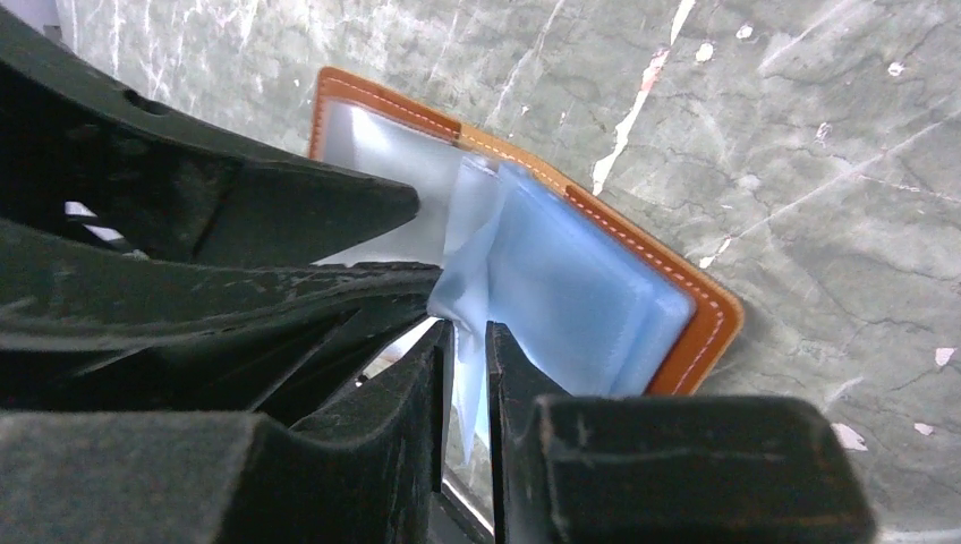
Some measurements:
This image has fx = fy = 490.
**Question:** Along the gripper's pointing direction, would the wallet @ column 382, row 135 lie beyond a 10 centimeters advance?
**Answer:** Nope.

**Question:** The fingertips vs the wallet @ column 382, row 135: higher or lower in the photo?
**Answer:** Lower.

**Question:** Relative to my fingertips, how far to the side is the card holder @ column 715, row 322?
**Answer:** Right 6.2 centimeters.

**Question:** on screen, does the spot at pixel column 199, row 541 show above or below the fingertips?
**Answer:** Below.

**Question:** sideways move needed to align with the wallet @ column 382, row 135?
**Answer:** Left 3.1 centimeters.

